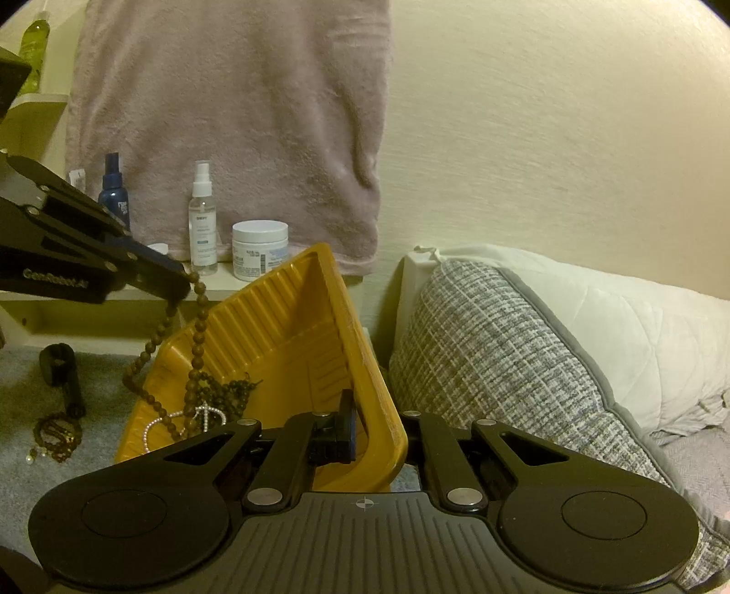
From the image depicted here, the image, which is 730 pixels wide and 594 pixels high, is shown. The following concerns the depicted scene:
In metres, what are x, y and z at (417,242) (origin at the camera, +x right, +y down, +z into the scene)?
(0.074, -0.105, 0.477)

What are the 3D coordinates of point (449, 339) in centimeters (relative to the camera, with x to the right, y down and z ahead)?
(7.0, 2.0, 28.3)

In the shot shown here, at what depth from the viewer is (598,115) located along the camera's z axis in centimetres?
41.0

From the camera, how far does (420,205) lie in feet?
1.484

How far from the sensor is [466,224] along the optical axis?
474 millimetres

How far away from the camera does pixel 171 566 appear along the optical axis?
3.3 cm

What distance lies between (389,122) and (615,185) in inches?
17.27

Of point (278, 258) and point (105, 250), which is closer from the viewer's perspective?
point (105, 250)

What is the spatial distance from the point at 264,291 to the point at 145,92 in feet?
0.973

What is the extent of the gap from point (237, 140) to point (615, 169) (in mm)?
619

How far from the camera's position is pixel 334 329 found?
12.12 inches

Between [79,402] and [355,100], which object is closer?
[79,402]

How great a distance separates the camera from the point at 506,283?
0.957 feet

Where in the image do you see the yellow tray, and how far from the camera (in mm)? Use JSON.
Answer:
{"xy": [292, 330], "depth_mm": 334}

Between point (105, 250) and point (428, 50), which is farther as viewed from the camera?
point (428, 50)

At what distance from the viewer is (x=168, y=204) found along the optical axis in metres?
0.352

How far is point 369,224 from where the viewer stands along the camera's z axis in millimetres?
402

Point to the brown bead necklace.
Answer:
(195, 338)

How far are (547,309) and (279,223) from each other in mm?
292
